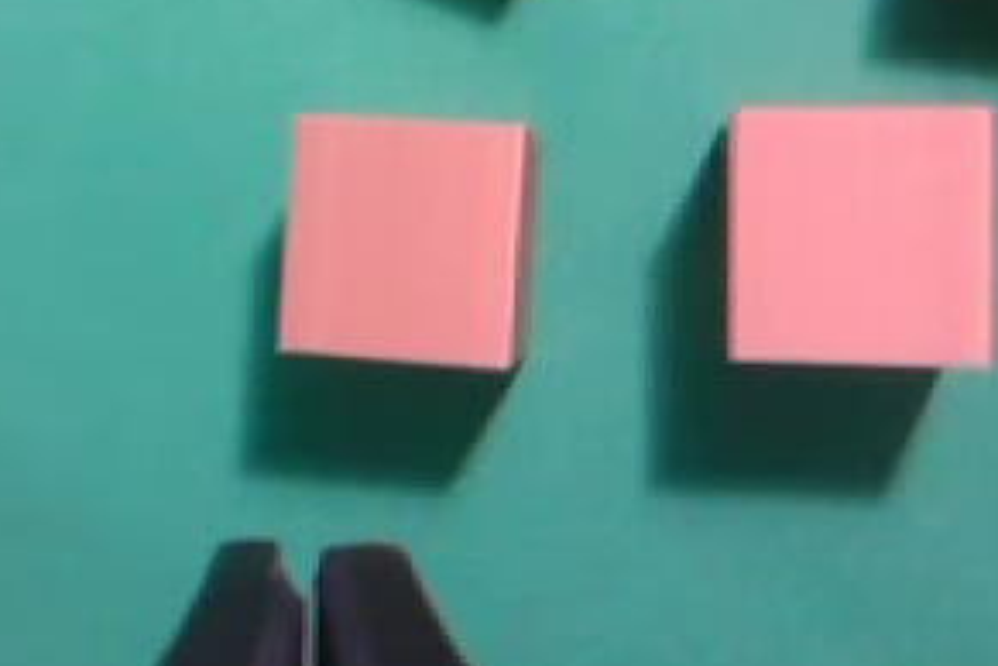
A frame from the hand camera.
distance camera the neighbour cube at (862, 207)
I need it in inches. It's roughly 7.6 in from the lens.
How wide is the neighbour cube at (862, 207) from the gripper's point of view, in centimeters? It measures about 2.8 cm.
